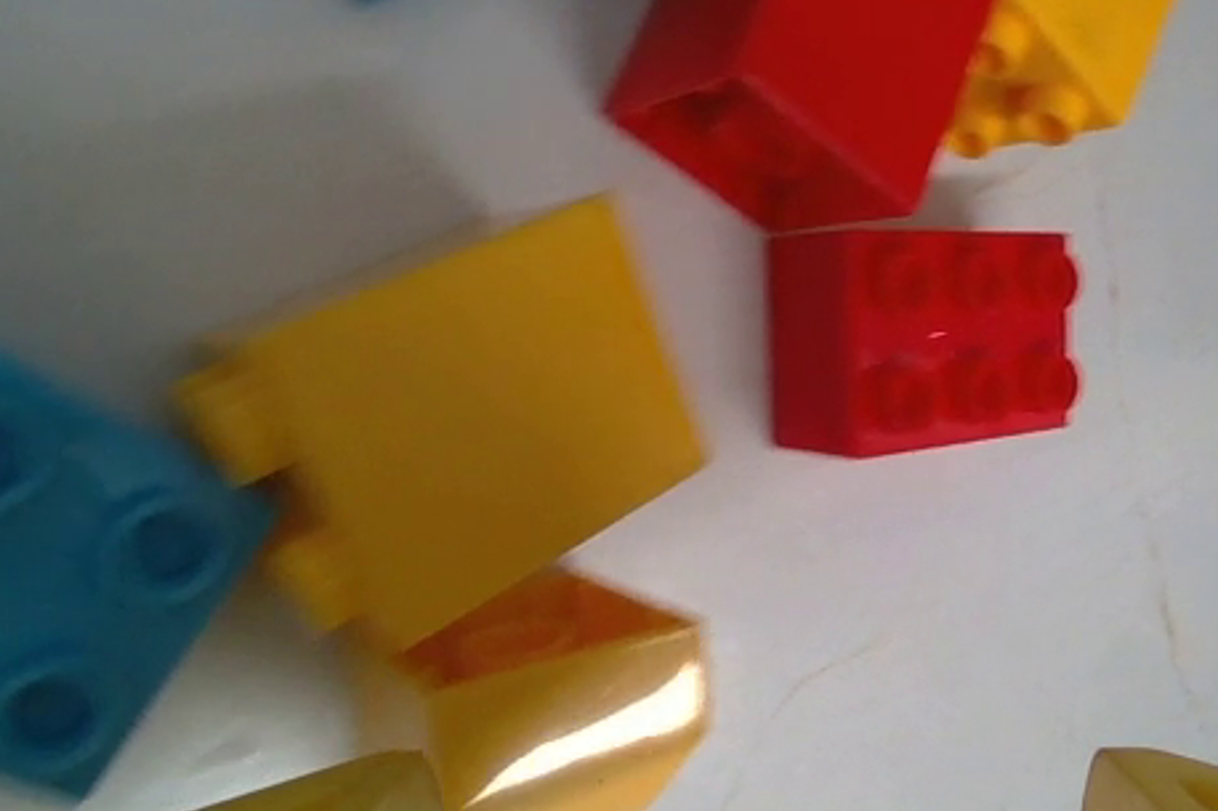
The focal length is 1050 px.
Input: Tell me how wide the yellow brick near column 480, row 410 is.
(A) 39 mm
(B) 84 mm
Output: (A) 39 mm
Input: depth of the blue lego near column 70, row 549
(A) 146 mm
(B) 90 mm
Output: (B) 90 mm
Input: Checking: how far is the yellow brick near column 480, row 410 from my camera right now?
(A) 338 mm
(B) 183 mm
(C) 623 mm
(D) 99 mm
Output: (D) 99 mm
